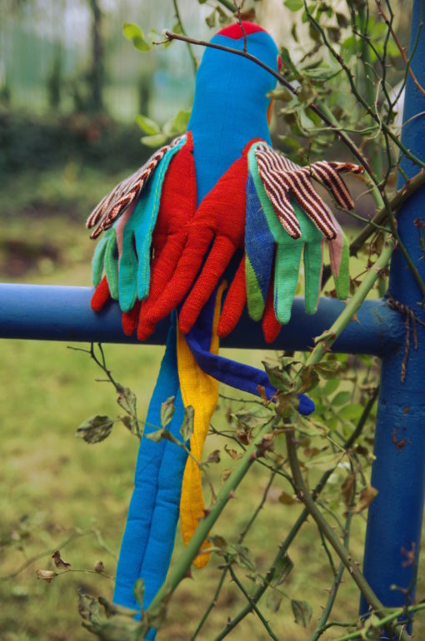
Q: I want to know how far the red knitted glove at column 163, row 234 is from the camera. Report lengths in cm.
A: 101.9cm.
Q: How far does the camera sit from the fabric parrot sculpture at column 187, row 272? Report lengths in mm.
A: 981mm.
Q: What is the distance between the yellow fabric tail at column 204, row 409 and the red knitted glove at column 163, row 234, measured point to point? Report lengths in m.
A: 0.202m.
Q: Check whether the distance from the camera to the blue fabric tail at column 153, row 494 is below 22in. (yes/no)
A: No.
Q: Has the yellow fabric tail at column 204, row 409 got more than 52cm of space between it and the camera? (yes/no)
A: Yes.
